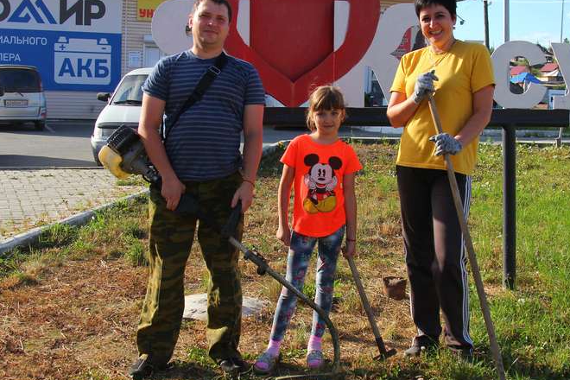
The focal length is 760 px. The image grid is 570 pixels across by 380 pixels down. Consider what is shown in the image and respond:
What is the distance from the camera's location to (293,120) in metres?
5.43

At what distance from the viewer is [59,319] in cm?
482

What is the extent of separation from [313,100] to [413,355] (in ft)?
4.87

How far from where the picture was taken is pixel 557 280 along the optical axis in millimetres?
5471

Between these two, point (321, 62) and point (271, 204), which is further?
point (271, 204)

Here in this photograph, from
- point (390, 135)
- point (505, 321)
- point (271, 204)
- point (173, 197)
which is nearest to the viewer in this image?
point (173, 197)

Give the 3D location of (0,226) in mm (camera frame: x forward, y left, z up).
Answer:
(7272, 2655, -342)

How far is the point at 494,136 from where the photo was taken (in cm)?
2431

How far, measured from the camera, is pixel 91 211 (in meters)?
7.86

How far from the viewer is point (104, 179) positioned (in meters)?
10.7

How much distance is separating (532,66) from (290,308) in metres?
3.49

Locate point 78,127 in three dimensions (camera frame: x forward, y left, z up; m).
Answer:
(22.89, 6.11, 1.86)

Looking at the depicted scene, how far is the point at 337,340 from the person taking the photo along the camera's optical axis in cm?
380

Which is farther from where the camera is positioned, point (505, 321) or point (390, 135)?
point (390, 135)

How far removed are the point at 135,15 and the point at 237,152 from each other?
892 inches

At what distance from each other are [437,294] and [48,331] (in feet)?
7.54

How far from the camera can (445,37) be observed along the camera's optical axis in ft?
13.1

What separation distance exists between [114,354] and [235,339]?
715mm

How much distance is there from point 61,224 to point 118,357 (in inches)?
129

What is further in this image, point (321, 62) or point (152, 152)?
point (321, 62)

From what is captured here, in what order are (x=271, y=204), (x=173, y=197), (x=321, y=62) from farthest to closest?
(x=271, y=204), (x=321, y=62), (x=173, y=197)

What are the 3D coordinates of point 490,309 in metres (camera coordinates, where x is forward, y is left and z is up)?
(4.89, -1.33, -0.77)

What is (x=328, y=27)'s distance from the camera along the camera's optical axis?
596cm
